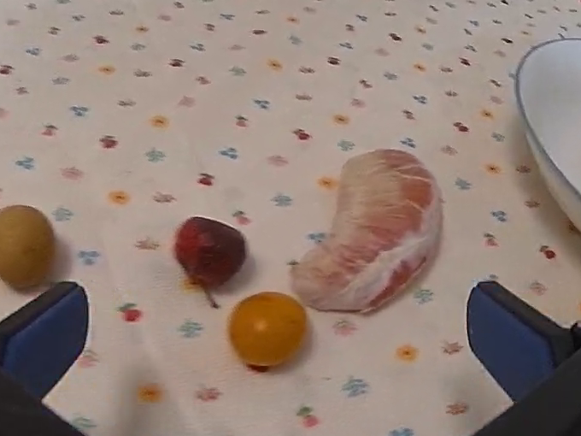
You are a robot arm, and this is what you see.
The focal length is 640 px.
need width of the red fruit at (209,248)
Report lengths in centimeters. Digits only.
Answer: 2.4
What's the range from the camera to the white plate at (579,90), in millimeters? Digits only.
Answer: 340
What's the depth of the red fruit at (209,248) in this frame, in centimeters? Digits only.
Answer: 20.8
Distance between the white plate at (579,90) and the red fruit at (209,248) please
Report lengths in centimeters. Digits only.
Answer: 24.5
